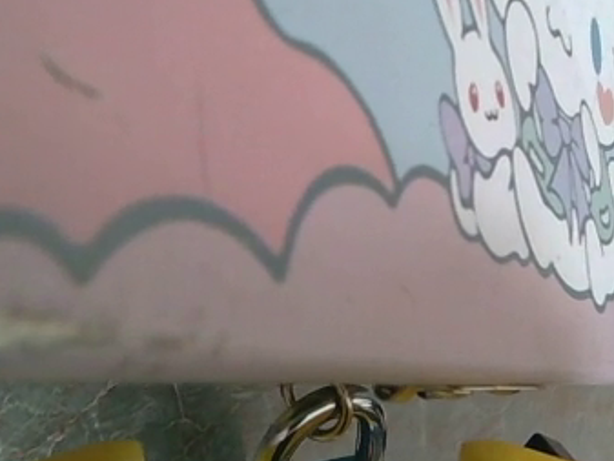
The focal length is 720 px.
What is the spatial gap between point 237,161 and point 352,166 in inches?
0.64

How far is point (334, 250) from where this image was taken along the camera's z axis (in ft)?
0.230

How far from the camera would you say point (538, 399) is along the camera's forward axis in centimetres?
37.2

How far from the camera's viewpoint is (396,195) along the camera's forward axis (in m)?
0.079

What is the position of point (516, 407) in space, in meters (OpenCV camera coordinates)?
(0.100, 0.084, 0.345)

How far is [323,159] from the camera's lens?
0.069 m

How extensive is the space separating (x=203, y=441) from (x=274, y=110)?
12.5 cm

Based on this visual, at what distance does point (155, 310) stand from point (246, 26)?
0.083 feet

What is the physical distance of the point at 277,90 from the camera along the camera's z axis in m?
0.064

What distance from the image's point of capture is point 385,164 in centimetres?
7.7

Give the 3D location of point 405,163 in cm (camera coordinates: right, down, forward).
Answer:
(1.1, -0.8, 8.0)

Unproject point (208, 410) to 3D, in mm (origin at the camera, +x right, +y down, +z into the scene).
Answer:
(-23, 43, 171)

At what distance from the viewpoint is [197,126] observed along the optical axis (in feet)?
0.187

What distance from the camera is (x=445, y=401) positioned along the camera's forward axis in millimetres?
279

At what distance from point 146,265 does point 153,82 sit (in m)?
0.014

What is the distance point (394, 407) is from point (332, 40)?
0.640ft

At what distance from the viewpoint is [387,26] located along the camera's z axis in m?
0.077

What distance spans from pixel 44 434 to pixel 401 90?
9.8 centimetres
